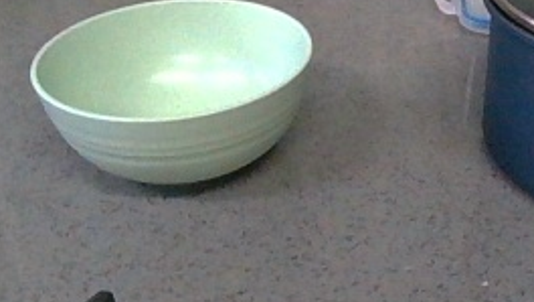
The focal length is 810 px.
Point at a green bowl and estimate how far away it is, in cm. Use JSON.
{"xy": [172, 92], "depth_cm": 45.0}
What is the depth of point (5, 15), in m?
0.580
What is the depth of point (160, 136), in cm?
34.5
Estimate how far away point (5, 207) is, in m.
0.379
